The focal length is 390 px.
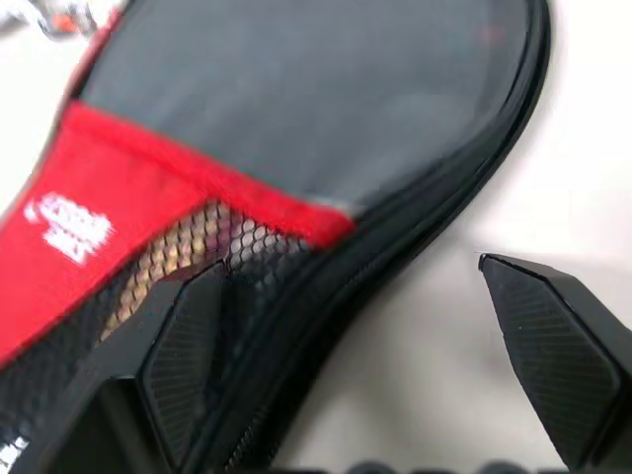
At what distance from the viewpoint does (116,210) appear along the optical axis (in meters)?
0.129

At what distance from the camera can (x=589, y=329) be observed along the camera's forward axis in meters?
0.065

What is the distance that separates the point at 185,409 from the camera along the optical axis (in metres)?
0.071

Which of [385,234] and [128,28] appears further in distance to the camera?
[128,28]

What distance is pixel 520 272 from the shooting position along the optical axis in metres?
0.086

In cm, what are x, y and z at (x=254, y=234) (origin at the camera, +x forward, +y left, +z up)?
(10.6, 1.5, 0.1)

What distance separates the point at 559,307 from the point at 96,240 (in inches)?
5.01

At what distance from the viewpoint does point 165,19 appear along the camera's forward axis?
17.7 cm

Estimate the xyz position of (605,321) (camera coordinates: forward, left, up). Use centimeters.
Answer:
(6.6, -5.1, -1.5)

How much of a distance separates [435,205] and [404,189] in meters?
0.014

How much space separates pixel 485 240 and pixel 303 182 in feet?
0.189

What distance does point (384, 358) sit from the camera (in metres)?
0.110

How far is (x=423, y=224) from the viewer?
11.7 centimetres

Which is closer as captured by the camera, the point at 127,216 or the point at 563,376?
the point at 563,376

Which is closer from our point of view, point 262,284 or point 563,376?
point 563,376

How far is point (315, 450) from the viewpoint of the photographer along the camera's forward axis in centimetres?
10.5

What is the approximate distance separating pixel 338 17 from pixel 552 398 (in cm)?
14.4
